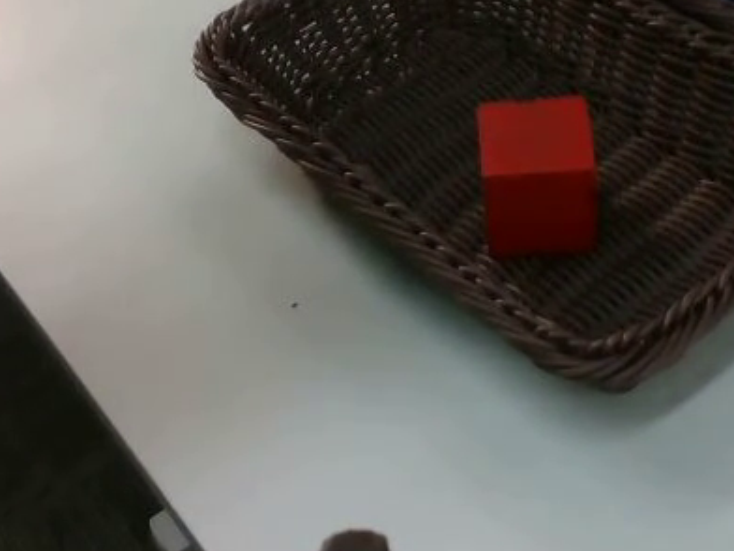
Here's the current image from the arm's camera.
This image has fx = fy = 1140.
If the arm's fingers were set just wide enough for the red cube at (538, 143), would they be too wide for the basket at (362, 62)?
no
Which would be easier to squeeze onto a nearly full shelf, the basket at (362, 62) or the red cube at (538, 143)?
the red cube
